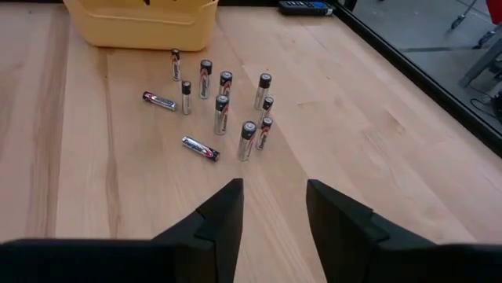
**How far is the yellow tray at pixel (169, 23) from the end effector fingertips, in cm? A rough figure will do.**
roughly 31 cm

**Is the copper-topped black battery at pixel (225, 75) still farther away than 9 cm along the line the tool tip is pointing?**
yes

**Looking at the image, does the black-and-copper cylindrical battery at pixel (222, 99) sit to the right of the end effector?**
no

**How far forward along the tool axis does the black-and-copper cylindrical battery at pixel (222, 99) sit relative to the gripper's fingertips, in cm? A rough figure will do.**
roughly 16 cm

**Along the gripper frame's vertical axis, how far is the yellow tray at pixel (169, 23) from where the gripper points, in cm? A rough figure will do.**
up 9 cm

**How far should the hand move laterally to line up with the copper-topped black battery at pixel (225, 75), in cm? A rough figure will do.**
left 4 cm

